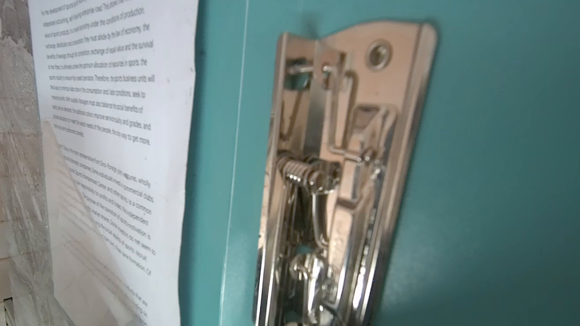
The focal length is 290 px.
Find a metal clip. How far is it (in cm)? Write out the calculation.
Position in the image: (351, 81)
Edges: (263, 198), (393, 226)
Size in the image = √((393 - 263)² + (226 - 198)²) = 133 px
True size ≈ 3.4 cm
Distance = focal length × true size / size in the image = 290 × 3.4 / 133 = 7.4 cm
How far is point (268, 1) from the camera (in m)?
0.083
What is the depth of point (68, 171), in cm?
21.3
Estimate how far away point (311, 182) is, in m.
0.074
